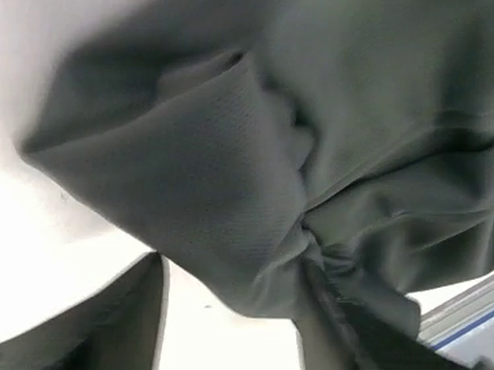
Q: Hey, is the cloth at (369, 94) within 1.3 inches of your fingertips right now?
A: no
